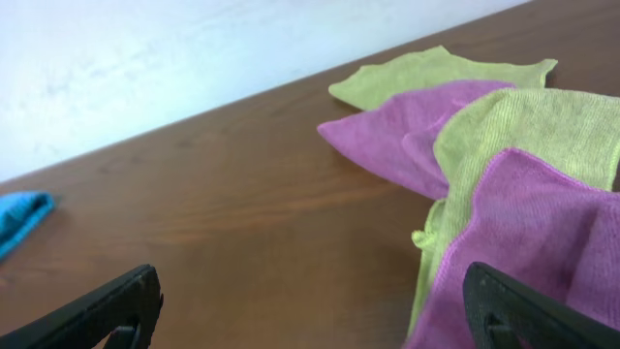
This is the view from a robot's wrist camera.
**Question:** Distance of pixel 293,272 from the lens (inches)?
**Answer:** 11.4 in

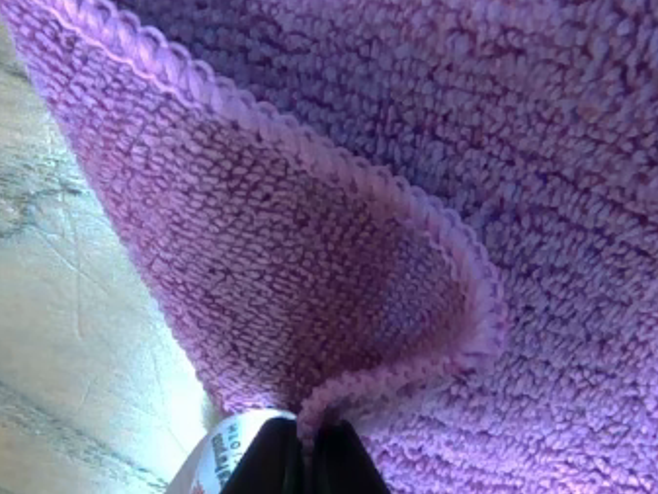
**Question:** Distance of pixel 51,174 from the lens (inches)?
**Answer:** 3.5 in

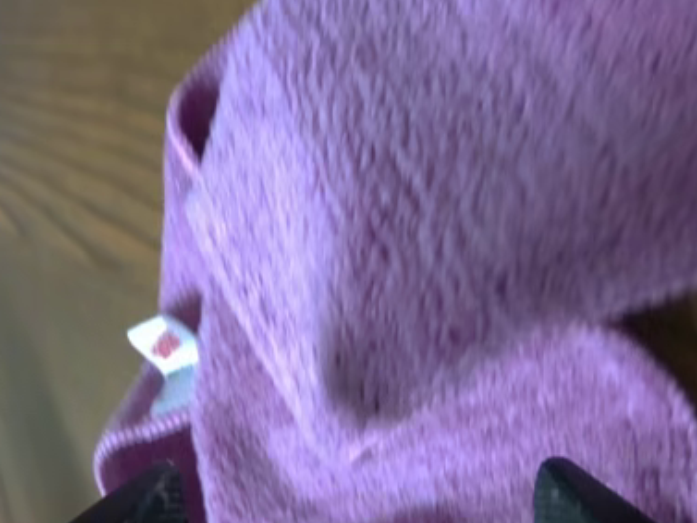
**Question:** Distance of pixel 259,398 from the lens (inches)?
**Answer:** 6.3 in

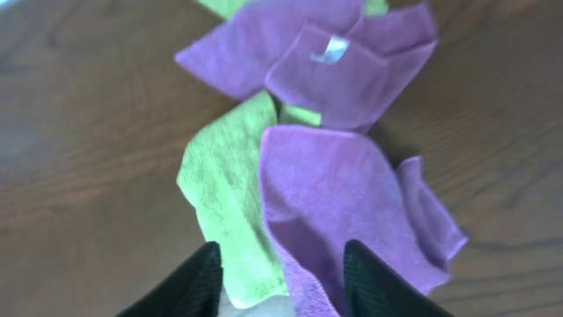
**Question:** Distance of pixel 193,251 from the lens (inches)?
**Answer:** 12.8 in

